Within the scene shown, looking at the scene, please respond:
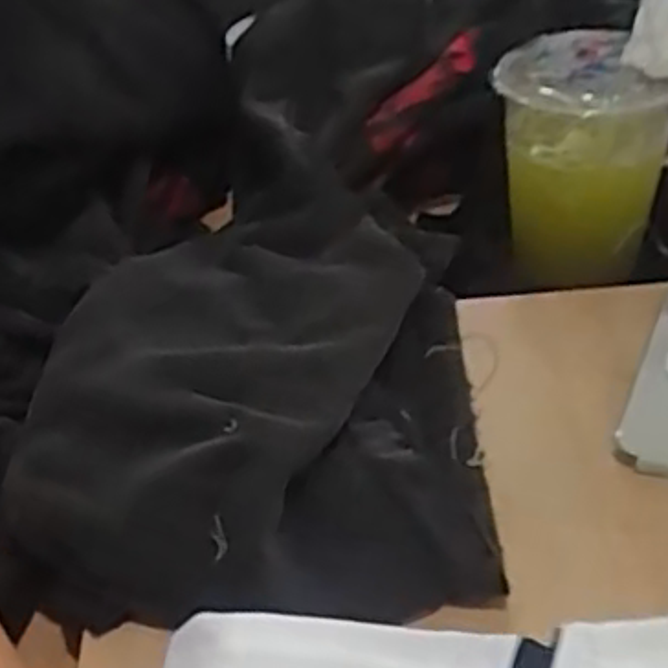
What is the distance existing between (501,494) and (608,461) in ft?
0.185

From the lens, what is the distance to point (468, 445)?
53.9cm

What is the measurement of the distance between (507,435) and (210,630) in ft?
0.682

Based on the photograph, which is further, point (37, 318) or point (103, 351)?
point (37, 318)

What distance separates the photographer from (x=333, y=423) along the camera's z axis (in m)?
0.511

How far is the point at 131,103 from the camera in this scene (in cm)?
72.9

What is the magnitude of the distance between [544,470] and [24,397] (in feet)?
0.951

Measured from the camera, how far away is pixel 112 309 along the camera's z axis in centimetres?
56.1

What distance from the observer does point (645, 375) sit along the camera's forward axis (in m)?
0.572

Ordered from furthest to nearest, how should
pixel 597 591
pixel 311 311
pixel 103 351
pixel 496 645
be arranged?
1. pixel 311 311
2. pixel 103 351
3. pixel 597 591
4. pixel 496 645

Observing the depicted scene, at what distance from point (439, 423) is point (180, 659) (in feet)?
0.631

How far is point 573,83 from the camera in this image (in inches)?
25.39

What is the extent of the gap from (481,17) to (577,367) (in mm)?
321

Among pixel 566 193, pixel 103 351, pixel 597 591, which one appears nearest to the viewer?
pixel 597 591

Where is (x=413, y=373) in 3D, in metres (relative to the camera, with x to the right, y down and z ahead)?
(0.044, 0.023, 0.573)

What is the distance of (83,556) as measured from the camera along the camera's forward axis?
464 mm

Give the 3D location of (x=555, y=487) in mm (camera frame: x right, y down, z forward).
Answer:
(112, 79, 528)

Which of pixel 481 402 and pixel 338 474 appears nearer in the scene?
pixel 338 474

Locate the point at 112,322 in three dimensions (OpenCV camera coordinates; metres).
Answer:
(-0.120, -0.006, 0.551)

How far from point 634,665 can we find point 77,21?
0.525 meters

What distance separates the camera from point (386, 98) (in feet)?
2.414

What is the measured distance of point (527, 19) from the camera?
791 mm

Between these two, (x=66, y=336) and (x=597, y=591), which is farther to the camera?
(x=66, y=336)
